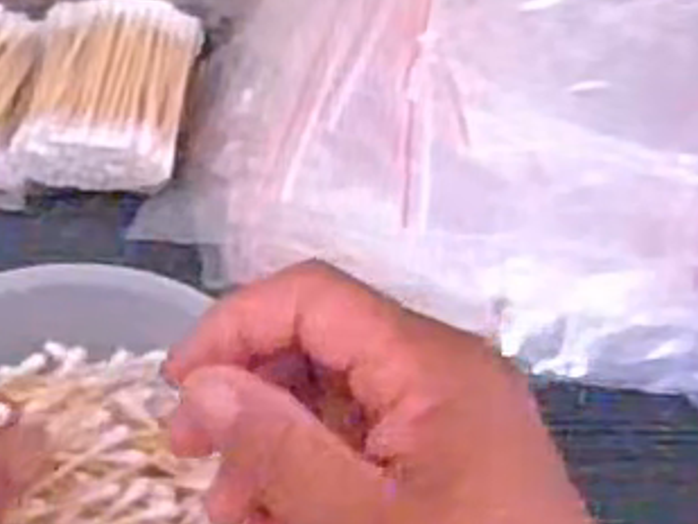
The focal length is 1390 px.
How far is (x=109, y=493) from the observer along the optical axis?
432mm

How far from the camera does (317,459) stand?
327mm

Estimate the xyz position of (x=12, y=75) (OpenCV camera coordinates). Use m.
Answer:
(-0.128, -0.071, 0.537)

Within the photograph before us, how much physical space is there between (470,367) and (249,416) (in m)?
0.054

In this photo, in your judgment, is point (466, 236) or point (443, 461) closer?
point (443, 461)

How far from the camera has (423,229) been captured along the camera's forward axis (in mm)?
485

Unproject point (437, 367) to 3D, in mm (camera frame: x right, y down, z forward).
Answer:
(21, 25, 327)

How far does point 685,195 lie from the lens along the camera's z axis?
497 mm

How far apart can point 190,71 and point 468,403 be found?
269 mm

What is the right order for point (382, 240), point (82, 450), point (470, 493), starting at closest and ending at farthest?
point (470, 493) → point (82, 450) → point (382, 240)

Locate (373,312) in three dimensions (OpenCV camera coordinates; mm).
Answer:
(6, 12, 334)

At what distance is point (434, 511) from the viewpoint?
31.5 centimetres

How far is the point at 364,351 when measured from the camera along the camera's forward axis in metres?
0.333

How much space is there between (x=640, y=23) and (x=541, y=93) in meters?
0.048

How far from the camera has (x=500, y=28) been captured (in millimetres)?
507

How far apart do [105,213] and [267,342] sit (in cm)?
22.0

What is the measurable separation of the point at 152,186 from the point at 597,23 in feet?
0.580

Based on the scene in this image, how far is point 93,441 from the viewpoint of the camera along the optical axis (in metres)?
0.440

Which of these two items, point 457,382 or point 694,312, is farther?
point 694,312

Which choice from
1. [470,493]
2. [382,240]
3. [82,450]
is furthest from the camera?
[382,240]

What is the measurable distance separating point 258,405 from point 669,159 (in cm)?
22.6

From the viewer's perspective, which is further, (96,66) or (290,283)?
(96,66)

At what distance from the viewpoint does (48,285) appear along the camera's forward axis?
469mm
